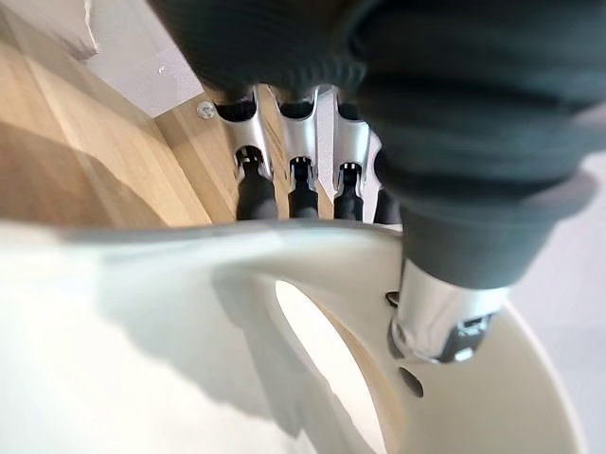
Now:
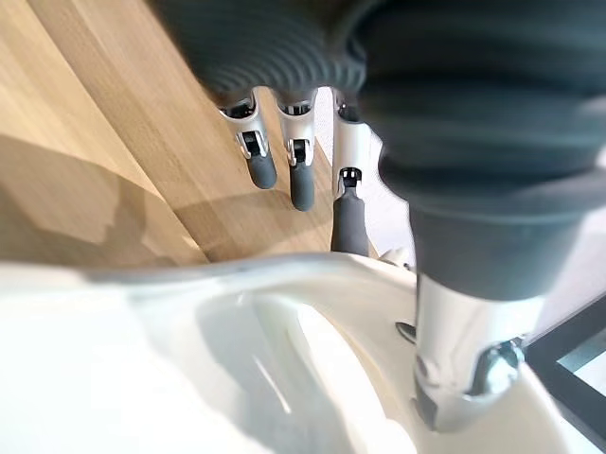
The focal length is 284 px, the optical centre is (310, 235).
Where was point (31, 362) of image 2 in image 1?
out of view
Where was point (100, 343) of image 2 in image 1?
out of view
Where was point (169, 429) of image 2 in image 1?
out of view
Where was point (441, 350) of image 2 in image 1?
on the gripper
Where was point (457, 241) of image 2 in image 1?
on the gripper
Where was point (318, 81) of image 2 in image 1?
on the gripper
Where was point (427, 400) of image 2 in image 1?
on the gripper
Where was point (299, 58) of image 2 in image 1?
on the gripper
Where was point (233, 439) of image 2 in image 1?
out of view
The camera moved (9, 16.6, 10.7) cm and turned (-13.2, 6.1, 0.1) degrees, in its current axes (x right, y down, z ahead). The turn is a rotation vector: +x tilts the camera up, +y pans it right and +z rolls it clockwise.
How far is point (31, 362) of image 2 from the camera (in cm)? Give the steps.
Same point in image 1: out of view, so can't triangulate
Depth by eye ≈ 7.1 cm
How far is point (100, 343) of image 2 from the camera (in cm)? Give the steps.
Same point in image 1: out of view, so can't triangulate
Depth by eye ≈ 7.9 cm
